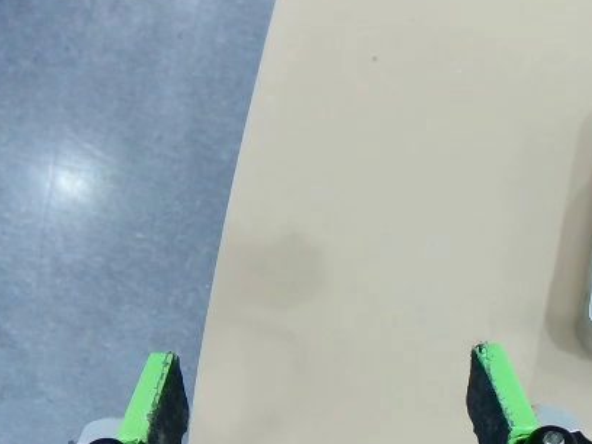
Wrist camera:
depth reading for the surface at (427, 81): 350 millimeters
closer one (the surface at (256, 25), the surface at (322, 261)): the surface at (322, 261)
depth reading for the surface at (193, 324): 1219 millimeters
